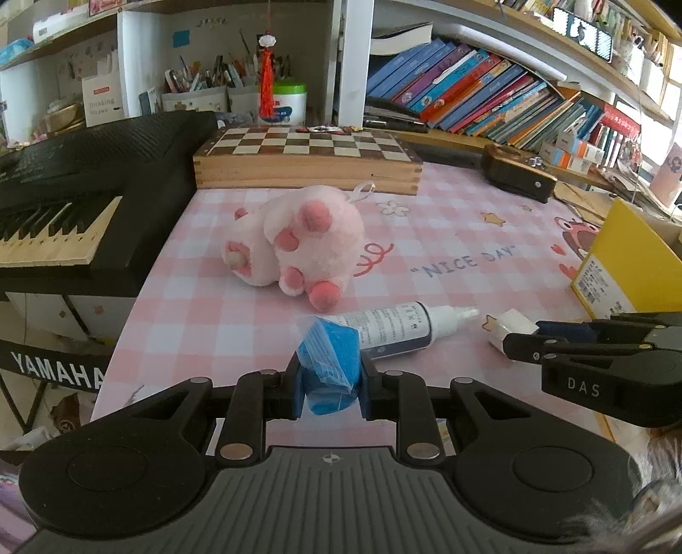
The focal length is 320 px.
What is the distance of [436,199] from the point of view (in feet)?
1.30

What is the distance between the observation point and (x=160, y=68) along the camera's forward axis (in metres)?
0.52

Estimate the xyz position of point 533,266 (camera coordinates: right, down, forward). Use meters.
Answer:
(0.229, -0.019, 0.306)

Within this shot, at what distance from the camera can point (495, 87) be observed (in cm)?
48.6

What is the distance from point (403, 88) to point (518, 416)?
0.59 m

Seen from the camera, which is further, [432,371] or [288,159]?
[288,159]

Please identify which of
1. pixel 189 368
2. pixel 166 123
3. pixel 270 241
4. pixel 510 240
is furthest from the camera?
pixel 166 123

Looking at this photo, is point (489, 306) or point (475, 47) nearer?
point (489, 306)

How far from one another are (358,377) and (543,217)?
1.504 feet

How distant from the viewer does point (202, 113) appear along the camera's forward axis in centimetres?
44.1

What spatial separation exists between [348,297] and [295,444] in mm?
123

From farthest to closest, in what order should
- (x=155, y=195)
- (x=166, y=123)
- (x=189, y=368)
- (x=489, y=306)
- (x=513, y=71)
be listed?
1. (x=513, y=71)
2. (x=166, y=123)
3. (x=155, y=195)
4. (x=489, y=306)
5. (x=189, y=368)

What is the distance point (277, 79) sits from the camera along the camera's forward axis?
0.56m

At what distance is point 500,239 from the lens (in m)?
0.34

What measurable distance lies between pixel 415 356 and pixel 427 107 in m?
0.51

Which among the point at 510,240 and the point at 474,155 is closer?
the point at 510,240

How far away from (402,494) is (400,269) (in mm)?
244

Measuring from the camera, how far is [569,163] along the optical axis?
0.53 metres

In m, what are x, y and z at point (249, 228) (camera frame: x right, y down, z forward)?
(-0.057, -0.039, 0.220)

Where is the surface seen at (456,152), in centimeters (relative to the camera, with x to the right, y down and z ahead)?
(23.7, -24.4, 52.5)

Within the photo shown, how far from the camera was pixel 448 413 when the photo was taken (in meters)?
0.09

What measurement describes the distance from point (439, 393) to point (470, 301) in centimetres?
18.7

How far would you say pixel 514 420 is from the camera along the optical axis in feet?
0.21
